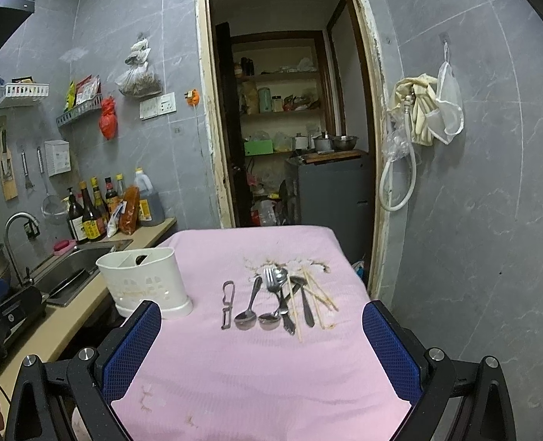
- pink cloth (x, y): (258, 380)
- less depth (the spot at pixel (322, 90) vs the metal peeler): the metal peeler
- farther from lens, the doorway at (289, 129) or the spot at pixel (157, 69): the doorway at (289, 129)
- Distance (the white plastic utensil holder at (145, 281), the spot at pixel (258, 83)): 219.0 centimeters
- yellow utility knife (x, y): not found
